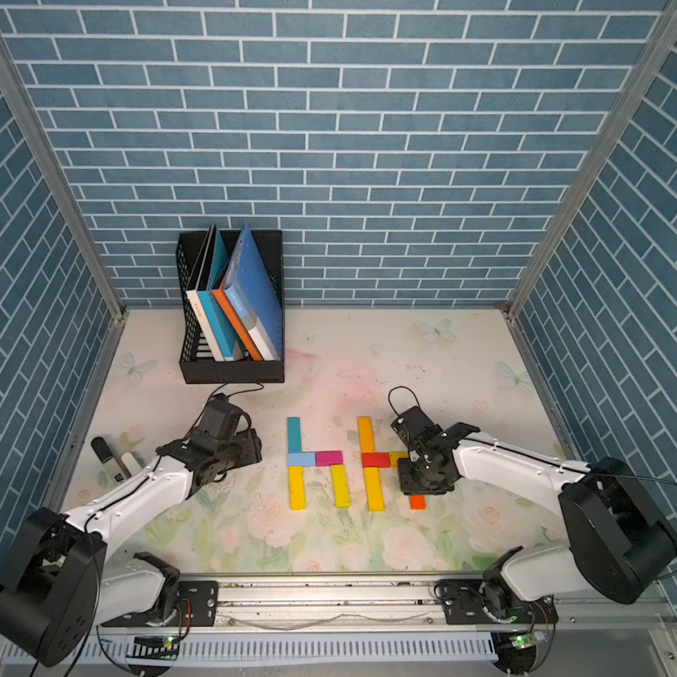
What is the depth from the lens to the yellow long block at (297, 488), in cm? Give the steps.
Physical size: about 9.1 cm
Opposite edges: (297, 465), (297, 510)
Size in the image = 510 - 465 = 45 px
Focal length: about 420 px
Depth = focal length * physical size / size in the image = 420 * 9.1 / 45 = 84.9 cm
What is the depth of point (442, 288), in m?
1.231
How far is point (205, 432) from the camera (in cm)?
68.6
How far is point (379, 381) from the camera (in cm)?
107.5
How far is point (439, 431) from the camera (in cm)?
73.2
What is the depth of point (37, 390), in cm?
89.8
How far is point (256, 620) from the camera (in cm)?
74.1
